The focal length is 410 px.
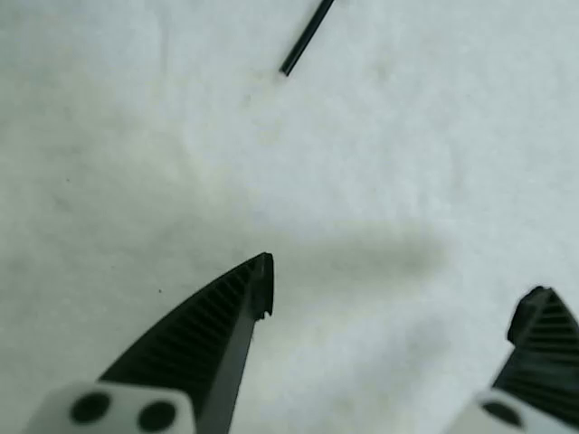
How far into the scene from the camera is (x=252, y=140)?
0.477 ft

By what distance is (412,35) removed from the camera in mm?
144

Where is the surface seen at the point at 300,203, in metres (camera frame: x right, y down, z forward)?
(0.006, -0.003, 0.146)

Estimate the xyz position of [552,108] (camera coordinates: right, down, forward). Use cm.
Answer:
(9.4, -3.6, 14.5)

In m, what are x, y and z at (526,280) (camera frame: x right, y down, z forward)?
(0.085, 0.024, 0.146)

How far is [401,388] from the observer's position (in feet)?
0.483

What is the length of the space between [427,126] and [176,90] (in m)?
0.089

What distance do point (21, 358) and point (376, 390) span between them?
5.05 inches

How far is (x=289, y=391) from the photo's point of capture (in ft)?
0.484

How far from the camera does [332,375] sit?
147 mm

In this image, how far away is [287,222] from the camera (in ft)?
0.478

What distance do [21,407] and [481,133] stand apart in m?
0.192

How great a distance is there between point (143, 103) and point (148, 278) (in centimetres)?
6.2

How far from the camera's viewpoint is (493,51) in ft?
0.473

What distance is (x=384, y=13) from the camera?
144 millimetres

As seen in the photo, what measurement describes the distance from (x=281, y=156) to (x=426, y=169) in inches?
2.02

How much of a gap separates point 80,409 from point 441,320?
4.69 inches

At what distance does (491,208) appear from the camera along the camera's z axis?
0.145m
